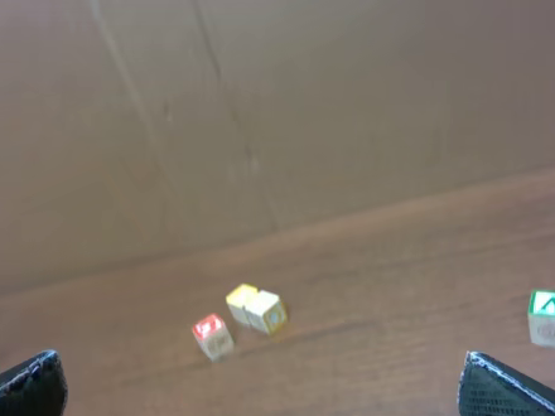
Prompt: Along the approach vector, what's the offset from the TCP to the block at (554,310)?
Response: Approx. 17.4 centimeters

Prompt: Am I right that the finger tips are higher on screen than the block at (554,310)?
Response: No

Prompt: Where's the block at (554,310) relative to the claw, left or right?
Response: Right

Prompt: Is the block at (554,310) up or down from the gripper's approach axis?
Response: Down

